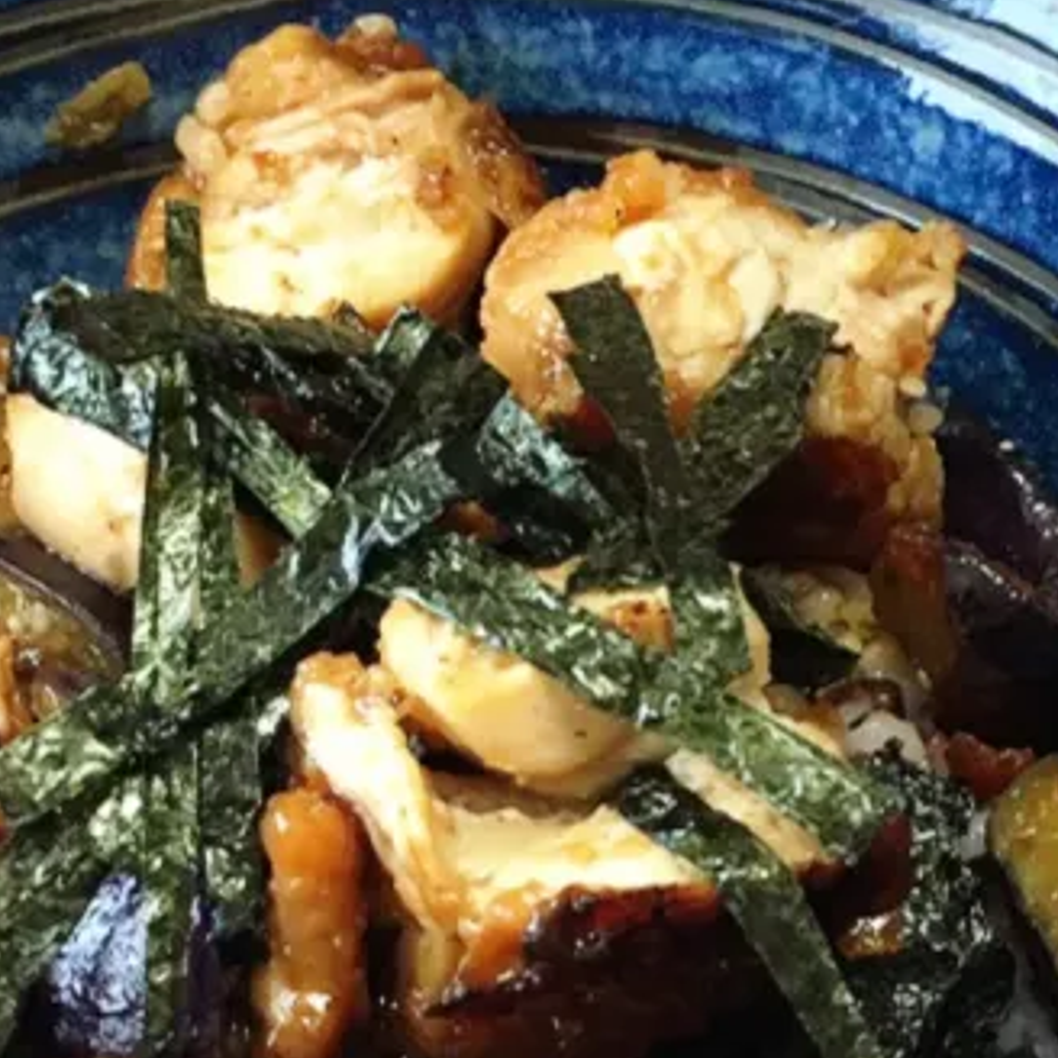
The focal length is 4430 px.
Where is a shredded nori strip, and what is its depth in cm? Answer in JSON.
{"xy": [266, 614], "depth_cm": 36.7}
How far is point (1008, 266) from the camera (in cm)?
40.2
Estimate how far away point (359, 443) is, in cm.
37.8
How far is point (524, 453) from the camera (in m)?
0.369
